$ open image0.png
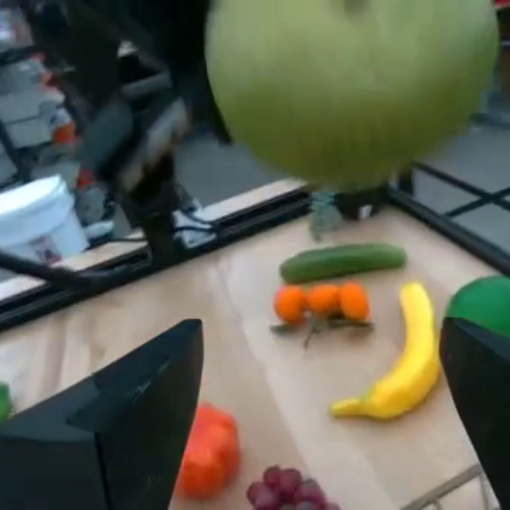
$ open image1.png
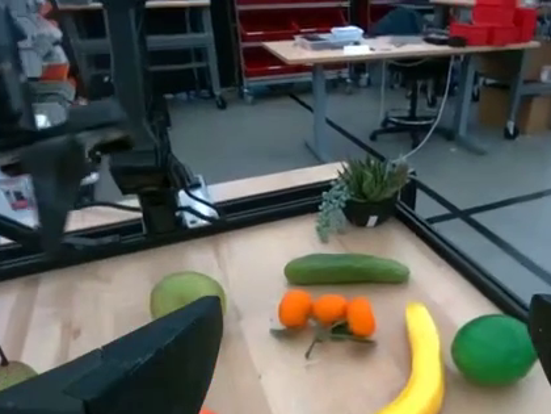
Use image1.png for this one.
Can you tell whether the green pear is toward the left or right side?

Left.

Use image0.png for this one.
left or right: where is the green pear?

Right.

